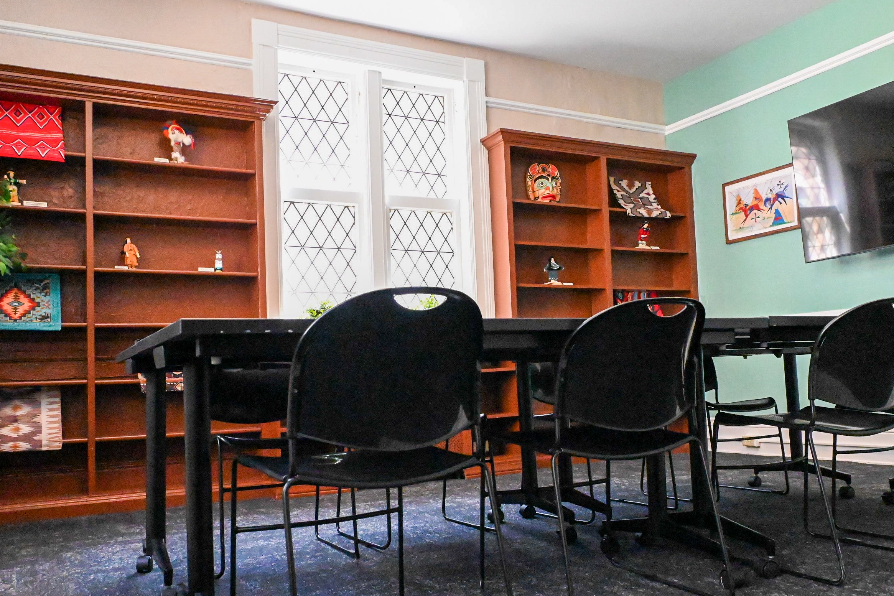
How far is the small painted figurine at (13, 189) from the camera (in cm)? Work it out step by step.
Edges: (10, 170), (10, 204)
True span ≈ 17.3 cm
Apparent span = 204 − 170 = 34 px
Focal length ≈ 720 px
Distance = focal length × true span / apparent span = 720 × 17.3 / 34 = 366.4 cm
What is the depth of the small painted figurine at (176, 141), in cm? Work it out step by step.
Edges: (171, 120), (184, 162)
True span ≈ 25.3 cm
Apparent span = √((184 − 171)² + (162 − 120)²) = 44 px
Distance = focal length × true span / apparent span = 720 × 25.3 / 44 = 414.0 cm
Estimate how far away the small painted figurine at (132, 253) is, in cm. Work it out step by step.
Edges: (130, 238), (130, 268)
True span ≈ 16.6 cm
Apparent span = 268 − 238 = 30 px
Distance = focal length × true span / apparent span = 720 × 16.6 / 30 = 398.4 cm
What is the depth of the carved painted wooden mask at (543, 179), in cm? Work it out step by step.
Edges: (543, 163), (543, 201)
True span ≈ 28.3 cm
Apparent span = 201 − 163 = 38 px
Distance = focal length × true span / apparent span = 720 × 28.3 / 38 = 536.2 cm
